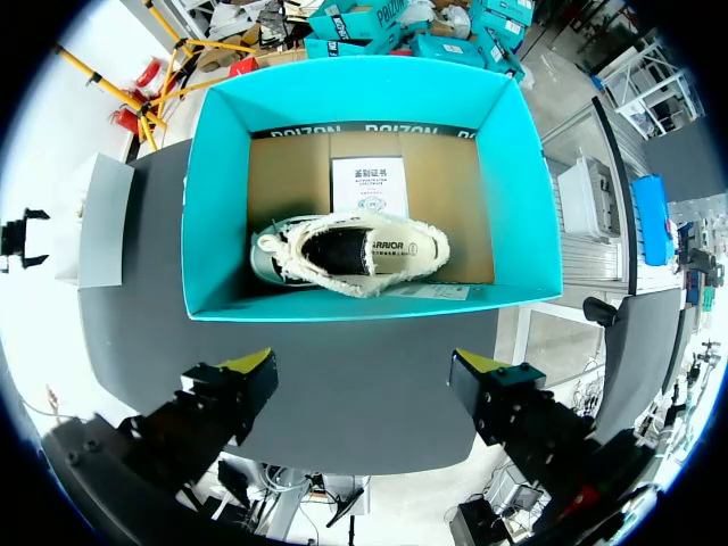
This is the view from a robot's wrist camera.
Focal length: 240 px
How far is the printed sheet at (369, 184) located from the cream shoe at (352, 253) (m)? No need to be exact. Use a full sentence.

Taking depth into account, the printed sheet at (369, 184) and the cream shoe at (352, 253) are 0.14 metres apart.

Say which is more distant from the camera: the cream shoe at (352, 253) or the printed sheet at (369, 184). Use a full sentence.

Between the printed sheet at (369, 184) and the cream shoe at (352, 253), the one that lies farther from the camera is the printed sheet.

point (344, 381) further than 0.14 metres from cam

Yes.

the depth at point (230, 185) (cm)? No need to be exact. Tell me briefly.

Along the camera's viewing axis, point (230, 185) is 28 centimetres out.

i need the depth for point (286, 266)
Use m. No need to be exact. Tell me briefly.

Looking through the camera, point (286, 266) is about 0.27 metres away.

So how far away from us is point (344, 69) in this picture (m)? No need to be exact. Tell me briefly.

Point (344, 69) appears at a camera distance of 0.21 metres.

